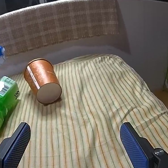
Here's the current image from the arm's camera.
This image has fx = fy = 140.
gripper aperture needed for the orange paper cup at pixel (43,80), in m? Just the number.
0.057
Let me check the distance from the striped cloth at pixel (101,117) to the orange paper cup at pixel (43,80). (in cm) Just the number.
12.0
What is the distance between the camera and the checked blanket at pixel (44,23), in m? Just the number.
0.363
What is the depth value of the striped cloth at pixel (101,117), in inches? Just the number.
8.6
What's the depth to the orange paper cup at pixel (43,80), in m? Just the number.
0.247
